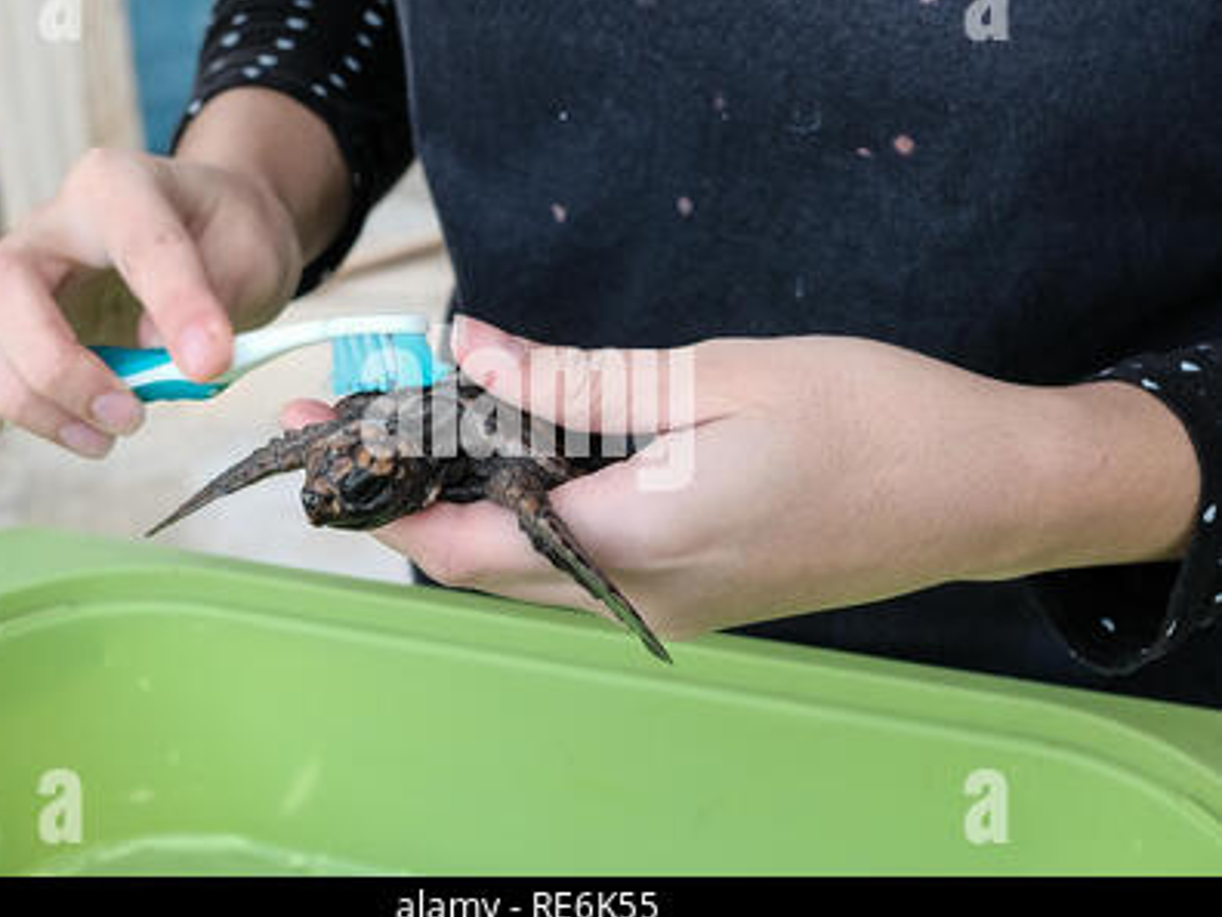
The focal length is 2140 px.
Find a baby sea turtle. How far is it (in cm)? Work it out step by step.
Location: (439, 470)
Edge pixels: (217, 477), (618, 458)
Span in pixels = √((618 - 217)² + (477 - 458)²) = 401 px
Actual span ≈ 11.9 cm
Depth = focal length × actual span / span in pixels = 2140 × 11.9 / 401 = 63.5 cm
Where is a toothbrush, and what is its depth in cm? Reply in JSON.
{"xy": [353, 359], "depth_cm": 67.5}
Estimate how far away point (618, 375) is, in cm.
56.7
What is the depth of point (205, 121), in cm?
74.9
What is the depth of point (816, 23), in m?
0.640
